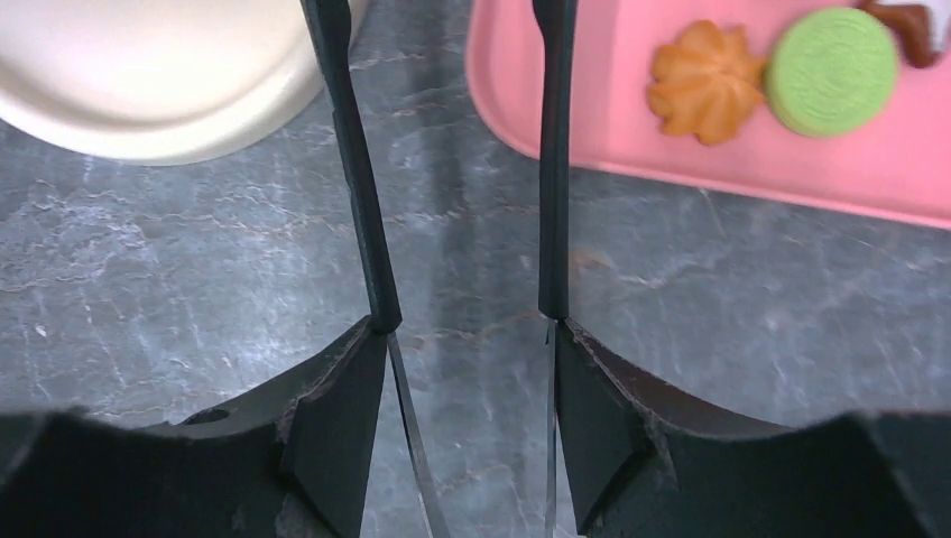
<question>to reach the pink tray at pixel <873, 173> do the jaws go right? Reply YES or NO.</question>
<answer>YES.</answer>
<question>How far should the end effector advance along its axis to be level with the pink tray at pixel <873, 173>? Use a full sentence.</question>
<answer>For the fingertips to be even with the pink tray at pixel <873, 173>, the arm must advance 6.2 centimeters.</answer>
